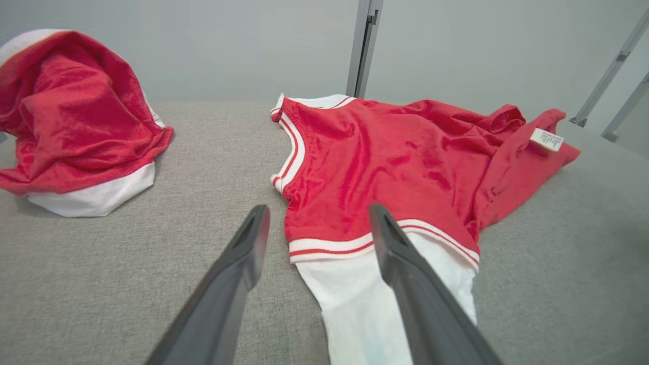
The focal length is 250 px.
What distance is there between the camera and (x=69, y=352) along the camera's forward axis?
0.436ft

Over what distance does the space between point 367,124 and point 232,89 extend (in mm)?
517

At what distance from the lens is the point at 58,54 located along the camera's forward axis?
0.673 feet

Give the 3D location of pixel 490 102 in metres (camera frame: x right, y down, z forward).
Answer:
(0.607, -0.293, 0.919)

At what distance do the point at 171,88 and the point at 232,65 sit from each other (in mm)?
170

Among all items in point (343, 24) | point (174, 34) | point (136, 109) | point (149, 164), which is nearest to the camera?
point (149, 164)

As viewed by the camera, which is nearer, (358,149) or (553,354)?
(553,354)

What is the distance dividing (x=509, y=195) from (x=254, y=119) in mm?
328

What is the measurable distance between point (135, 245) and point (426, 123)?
0.341m

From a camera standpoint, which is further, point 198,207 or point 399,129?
point 399,129

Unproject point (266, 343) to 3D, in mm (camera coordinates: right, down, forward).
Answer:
(-36, 98, 148)

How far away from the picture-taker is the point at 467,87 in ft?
2.836

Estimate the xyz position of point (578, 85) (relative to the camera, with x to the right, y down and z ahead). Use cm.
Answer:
(98.1, -37.9, 94.0)

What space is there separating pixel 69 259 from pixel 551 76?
1.318 metres

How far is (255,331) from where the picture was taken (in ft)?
0.501

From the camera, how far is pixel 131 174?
220mm

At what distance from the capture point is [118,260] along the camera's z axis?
176 mm

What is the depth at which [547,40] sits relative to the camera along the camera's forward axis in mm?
810

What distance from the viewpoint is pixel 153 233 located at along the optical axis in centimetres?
19.4

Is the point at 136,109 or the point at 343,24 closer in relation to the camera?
the point at 136,109

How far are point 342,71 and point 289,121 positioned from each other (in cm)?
47.9

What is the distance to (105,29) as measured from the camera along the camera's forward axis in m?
0.558

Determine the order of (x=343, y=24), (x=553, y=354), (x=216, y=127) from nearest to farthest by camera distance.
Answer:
(x=553, y=354) → (x=216, y=127) → (x=343, y=24)
